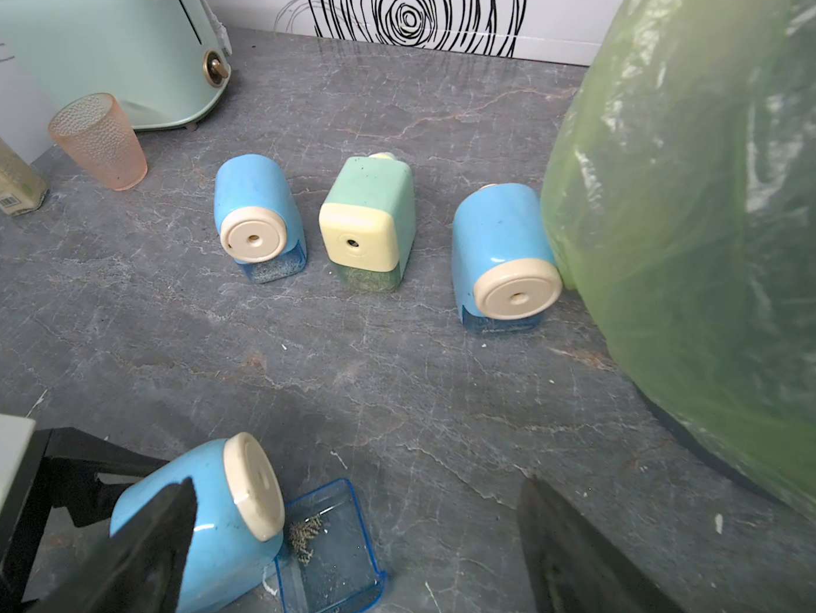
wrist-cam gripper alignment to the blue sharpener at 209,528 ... 3 inches to the left, 3 inches down
